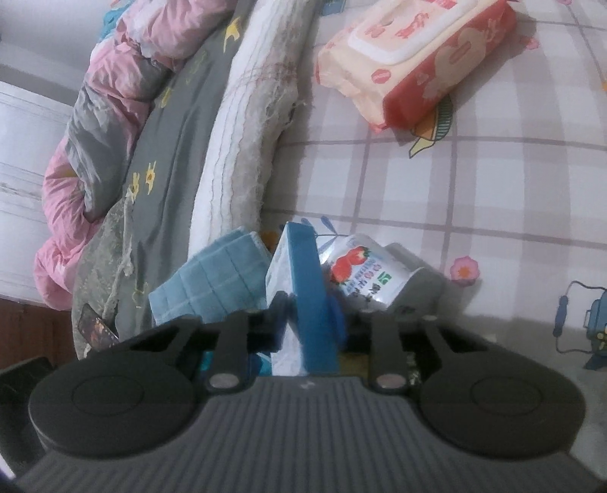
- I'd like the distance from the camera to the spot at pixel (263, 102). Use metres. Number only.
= 0.258
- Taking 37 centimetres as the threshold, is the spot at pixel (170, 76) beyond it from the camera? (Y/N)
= Y.
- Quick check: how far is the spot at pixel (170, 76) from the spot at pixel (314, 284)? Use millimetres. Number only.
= 785
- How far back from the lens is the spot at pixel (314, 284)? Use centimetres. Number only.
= 13.1
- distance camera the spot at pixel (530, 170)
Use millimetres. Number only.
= 148
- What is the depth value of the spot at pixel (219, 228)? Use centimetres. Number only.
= 23.9
